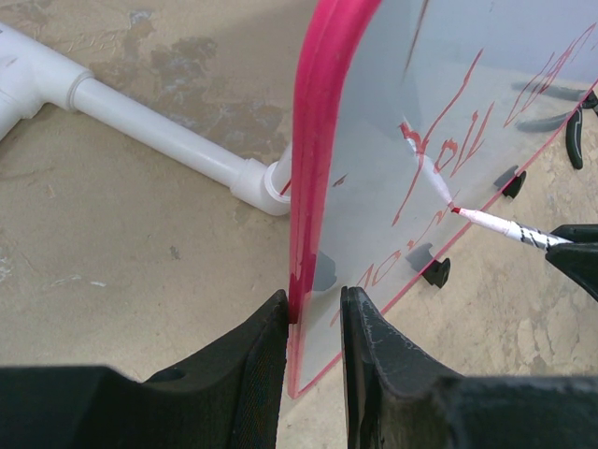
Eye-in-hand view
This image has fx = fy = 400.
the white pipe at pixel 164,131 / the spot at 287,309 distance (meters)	0.220
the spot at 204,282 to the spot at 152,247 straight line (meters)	0.045
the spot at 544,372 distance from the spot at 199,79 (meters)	0.430
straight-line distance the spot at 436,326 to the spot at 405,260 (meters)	0.168
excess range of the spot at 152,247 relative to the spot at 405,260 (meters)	0.086
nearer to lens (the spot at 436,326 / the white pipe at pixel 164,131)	white pipe at pixel 164,131
